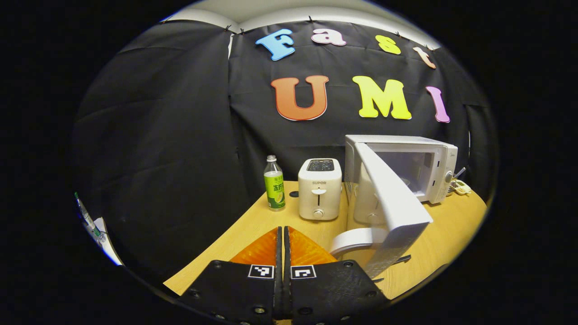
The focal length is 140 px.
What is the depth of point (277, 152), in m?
0.73
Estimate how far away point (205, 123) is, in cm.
58.3
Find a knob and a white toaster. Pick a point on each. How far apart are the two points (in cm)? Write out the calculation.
Knob: at (318, 213), depth ≈ 36.7 cm
White toaster: at (319, 172), depth ≈ 37.2 cm
Offset in the image plane ≈ 12.9 cm
Depth offset = 37.2 - 36.7 = 0.5 cm
Total distance = √(offset in the image plane² + depth offset²) = √(12.9² + 0.5²) = 12.9 cm
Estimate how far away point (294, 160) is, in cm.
72.7
